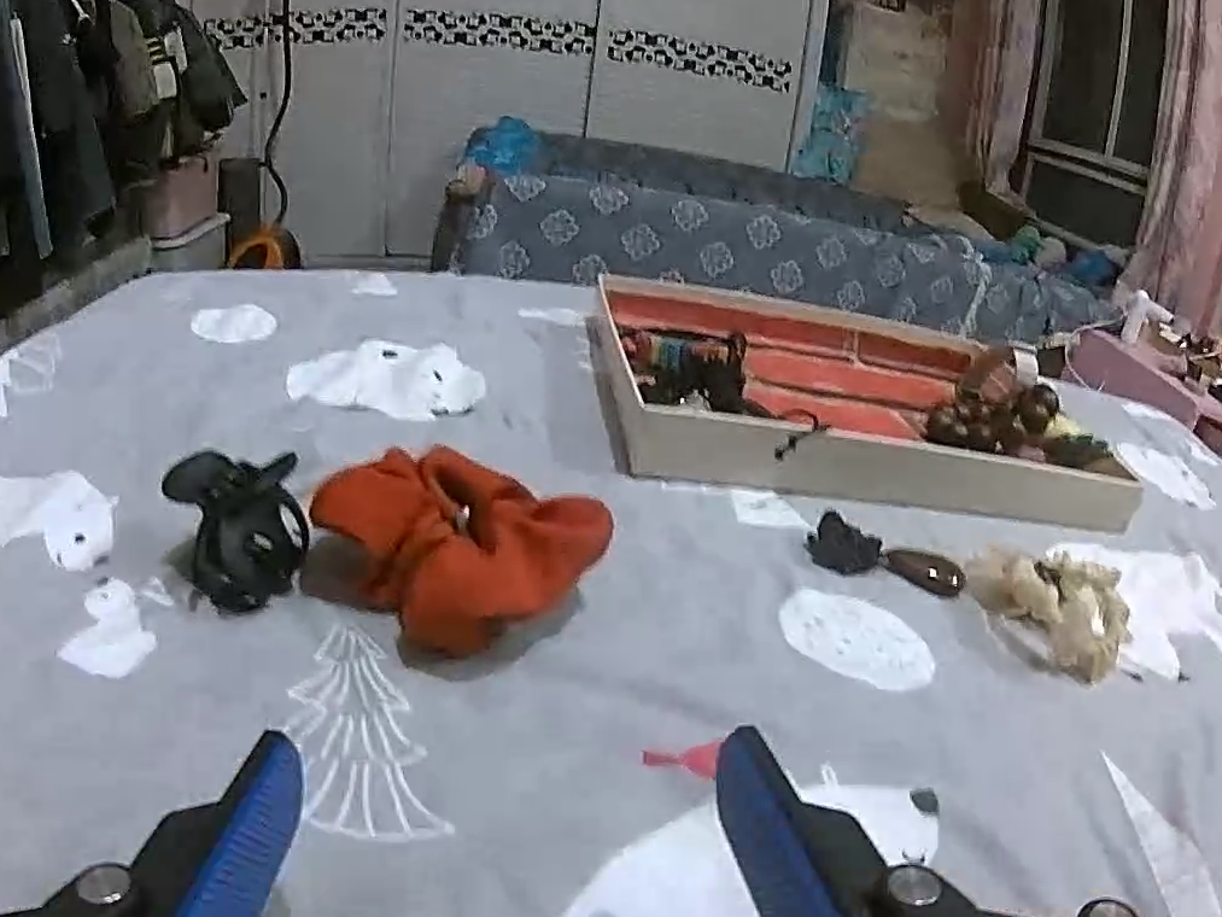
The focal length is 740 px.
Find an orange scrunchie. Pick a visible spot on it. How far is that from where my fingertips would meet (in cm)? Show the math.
Where the fingertips would meet: at (503, 733), depth ≈ 13.1 cm
Orange scrunchie: at (459, 578), depth ≈ 21.0 cm
Forward = object depth - fingertip depth = 21.0 - 13.1 = 7.9 cm
Right of the fingertips ≈ -1.3 cm
Down from the fingertips ≈ -2.4 cm
Distance = sqrt(forward^2 + right^2 + down^2) = sqrt(7.9^2 + (-1.3)^2 + (-2.4)^2) = 8.4 cm
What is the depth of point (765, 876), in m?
0.090
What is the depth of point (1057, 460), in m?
0.350
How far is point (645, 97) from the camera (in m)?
2.999
